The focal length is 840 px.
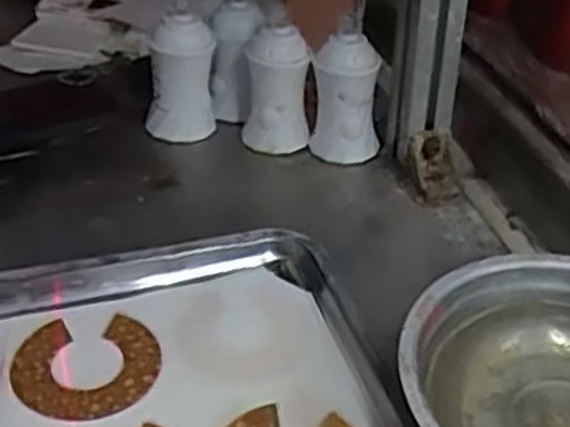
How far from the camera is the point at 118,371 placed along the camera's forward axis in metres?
0.511

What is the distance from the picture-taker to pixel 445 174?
68.7 centimetres

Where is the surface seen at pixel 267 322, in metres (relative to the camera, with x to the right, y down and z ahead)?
(-0.011, 0.070, 0.543)

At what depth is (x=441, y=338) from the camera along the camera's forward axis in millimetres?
503

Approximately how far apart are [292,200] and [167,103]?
137 mm

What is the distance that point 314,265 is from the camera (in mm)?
589

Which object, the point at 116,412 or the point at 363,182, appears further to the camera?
the point at 363,182

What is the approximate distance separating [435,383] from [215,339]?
139 millimetres

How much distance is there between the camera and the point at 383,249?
634mm

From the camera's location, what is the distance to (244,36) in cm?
72.1

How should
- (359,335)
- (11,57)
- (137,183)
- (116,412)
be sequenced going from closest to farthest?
(116,412), (359,335), (137,183), (11,57)

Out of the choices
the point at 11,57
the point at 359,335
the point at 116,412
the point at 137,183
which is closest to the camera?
the point at 116,412

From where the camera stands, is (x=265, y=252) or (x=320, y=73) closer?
(x=265, y=252)

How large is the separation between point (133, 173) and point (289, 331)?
22.3 centimetres

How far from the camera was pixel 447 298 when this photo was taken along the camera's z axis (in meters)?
0.511

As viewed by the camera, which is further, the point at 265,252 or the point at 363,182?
the point at 363,182

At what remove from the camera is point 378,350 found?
55.8 cm

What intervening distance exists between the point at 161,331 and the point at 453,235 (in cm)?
23.3

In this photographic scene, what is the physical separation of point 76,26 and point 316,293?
1.577 feet

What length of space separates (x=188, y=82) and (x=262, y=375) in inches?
11.67

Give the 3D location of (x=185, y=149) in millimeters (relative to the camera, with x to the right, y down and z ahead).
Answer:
(-85, -56, 736)

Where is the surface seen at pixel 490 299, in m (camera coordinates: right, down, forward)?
(0.131, 0.055, 0.524)

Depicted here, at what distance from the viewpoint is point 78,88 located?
78.0cm
